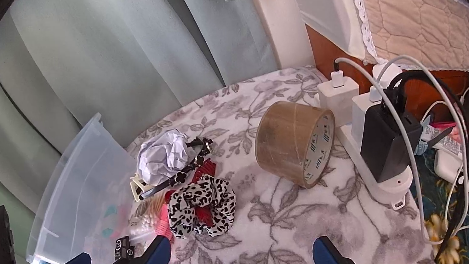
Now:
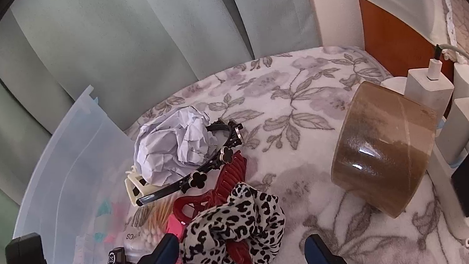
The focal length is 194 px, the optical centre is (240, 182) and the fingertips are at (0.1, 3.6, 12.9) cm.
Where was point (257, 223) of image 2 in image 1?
[214, 197]
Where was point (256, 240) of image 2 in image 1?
[217, 211]
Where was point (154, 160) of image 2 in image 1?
[152, 166]
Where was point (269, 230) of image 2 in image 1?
[224, 202]
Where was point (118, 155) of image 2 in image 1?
[120, 170]
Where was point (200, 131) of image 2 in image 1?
[181, 146]
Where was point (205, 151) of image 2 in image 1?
[186, 159]
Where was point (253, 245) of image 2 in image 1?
[215, 215]
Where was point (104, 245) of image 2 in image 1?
[110, 240]
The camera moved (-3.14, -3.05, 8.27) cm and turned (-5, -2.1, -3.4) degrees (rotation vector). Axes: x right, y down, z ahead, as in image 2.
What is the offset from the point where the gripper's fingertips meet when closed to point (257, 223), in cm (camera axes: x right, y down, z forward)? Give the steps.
Match in image 1: (214, 197)
Lens distortion: small
With the camera's turn undone = (214, 197) rotated by (5, 2.1, 3.4) degrees = (221, 179)
Disparity in y = 179 − 223 = -44 px
Pixels from centre = 179 − 182 = -3 px
Depth = (focal length × move down − pixels from centre × move ahead) ÷ disparity = (194 × (-3.05) − (-3) × 8.27) ÷ (-44) = (-591.7 − (-24.81)) ÷ (-44) = -566.89 ÷ (-44) = 12.9 cm
Right of the camera = (x − centre x) × depth ÷ focal length = (257 − 240) × 12.9 ÷ 194 = 1.1 cm
Down from the camera = (y − centre y) × depth ÷ focal length = (223 − 182) × 12.9 ÷ 194 = 2.7 cm
From the fingertips = (right, down, depth) − fingertips = (1.1, 2.7, 12.9) − (0.1, 3.6, 12.9) = (1.0, -0.9, 0.0) cm
Between the fingers? yes
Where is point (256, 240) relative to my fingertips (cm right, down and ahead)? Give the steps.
Match in image 1: (217, 211)
Lens distortion: small
With the camera's turn undone = (217, 211) rotated by (5, 2.1, 3.4) degrees = (223, 193)
Disparity in y = 193 − 240 = -47 px
Pixels from centre = 193 − 182 = 11 px
Depth = (focal length × move down − pixels from centre × move ahead) ÷ disparity = (194 × (-3.05) − 11 × 8.27) ÷ (-47) = (-591.7 − 90.97) ÷ (-47) = -682.67 ÷ (-47) = 14.5 cm
Right of the camera ≈ 1.3 cm
Down from the camera ≈ 4.5 cm
From the fingertips = (right, down, depth) − fingertips = (1.3, 4.5, 14.5) − (0.1, 3.6, 12.9) = (1.2, 0.9, 1.6) cm
Between the fingers? maybe
